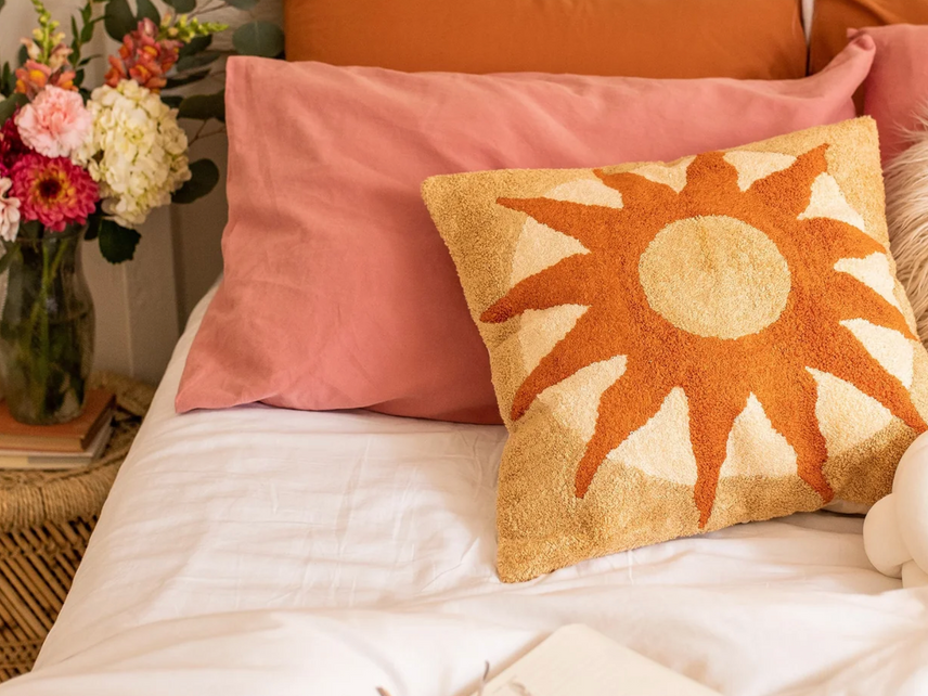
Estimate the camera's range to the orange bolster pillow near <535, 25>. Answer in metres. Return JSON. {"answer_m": 1.96}
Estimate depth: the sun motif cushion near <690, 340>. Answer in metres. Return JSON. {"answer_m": 1.52}
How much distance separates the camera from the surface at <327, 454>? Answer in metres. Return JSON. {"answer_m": 1.63}
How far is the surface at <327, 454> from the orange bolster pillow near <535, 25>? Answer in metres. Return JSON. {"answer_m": 0.60}
